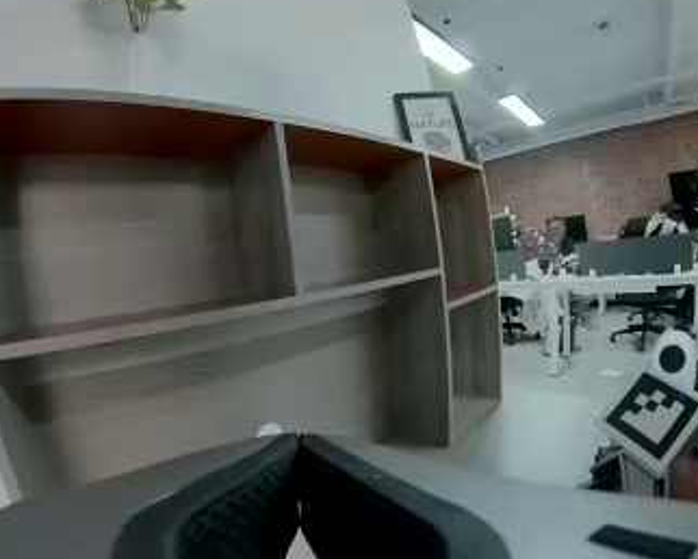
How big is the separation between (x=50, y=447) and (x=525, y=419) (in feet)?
2.814

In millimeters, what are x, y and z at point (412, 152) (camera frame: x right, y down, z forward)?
(119, -228, 574)

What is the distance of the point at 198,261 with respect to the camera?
41.5 centimetres

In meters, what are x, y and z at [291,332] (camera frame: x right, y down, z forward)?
(-0.090, 0.085, 0.508)

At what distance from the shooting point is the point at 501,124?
4.740 m

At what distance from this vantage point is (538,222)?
521.4cm

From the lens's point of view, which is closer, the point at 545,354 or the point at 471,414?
the point at 471,414

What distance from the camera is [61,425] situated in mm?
274

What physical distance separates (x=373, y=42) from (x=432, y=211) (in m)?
0.512

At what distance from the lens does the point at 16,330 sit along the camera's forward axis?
23.8cm

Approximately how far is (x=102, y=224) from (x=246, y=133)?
212 mm

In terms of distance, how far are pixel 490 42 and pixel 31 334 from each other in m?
3.875

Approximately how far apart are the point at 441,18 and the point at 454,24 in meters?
0.171

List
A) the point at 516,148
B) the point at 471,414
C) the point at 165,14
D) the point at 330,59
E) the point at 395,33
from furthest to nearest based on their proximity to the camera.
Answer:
1. the point at 516,148
2. the point at 395,33
3. the point at 471,414
4. the point at 330,59
5. the point at 165,14

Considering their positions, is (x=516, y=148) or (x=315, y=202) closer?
(x=315, y=202)

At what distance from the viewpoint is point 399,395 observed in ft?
2.191

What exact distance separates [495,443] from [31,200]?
2.806ft

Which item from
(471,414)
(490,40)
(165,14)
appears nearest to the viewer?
(165,14)

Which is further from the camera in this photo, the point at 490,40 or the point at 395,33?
the point at 490,40

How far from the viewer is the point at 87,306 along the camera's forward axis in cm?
31.2

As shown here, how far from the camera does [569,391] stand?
7.239 feet

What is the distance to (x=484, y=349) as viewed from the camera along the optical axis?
31.92 inches

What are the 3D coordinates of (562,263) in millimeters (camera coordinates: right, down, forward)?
(1876, -139, 2694)
